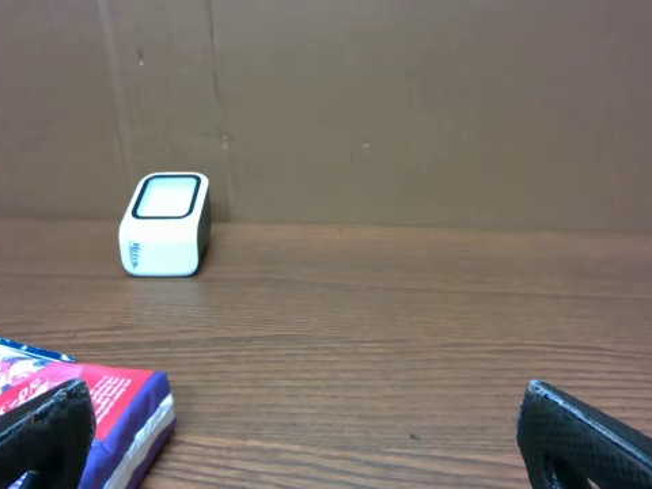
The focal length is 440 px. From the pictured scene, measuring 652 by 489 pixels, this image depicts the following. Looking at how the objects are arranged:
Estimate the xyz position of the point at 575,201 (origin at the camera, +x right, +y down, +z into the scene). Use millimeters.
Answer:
(335, -58, 609)

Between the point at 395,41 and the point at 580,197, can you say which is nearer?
the point at 395,41

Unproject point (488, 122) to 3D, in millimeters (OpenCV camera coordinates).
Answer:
(206, -155, 571)

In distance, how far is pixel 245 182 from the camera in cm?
62.1

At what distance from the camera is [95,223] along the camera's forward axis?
2.093 ft

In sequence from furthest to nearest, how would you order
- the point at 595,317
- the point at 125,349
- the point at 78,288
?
the point at 78,288 → the point at 595,317 → the point at 125,349

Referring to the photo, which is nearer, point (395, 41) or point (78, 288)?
point (78, 288)

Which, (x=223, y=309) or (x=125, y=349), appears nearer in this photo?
(x=125, y=349)

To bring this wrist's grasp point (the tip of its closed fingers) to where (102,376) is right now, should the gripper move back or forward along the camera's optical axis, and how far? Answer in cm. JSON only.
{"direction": "forward", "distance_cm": 17.8}

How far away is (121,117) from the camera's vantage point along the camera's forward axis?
589 millimetres

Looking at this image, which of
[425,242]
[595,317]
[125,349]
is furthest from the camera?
[425,242]

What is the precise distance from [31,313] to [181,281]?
0.497ft

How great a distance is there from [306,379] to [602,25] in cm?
51.7

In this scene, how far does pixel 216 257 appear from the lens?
543 millimetres

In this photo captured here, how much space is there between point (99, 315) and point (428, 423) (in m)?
0.325

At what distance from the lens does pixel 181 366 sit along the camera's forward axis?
367 millimetres

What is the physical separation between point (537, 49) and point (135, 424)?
22.37 inches

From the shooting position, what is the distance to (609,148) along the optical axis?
22.72 inches

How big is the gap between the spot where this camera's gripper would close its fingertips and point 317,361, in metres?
0.288

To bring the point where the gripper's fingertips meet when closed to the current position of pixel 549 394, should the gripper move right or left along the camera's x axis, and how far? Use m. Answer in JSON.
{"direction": "right", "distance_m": 0.048}

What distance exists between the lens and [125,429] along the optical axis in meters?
0.247

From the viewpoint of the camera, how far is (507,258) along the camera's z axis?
546 millimetres

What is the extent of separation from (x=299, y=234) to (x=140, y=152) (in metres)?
0.253

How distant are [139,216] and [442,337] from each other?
1.144 ft

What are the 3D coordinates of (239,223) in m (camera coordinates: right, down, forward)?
(-0.127, -0.031, 0.641)

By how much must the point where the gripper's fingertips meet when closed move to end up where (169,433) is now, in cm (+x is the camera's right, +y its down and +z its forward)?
(-10.2, 9.5, 20.0)

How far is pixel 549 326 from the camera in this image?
1.394ft
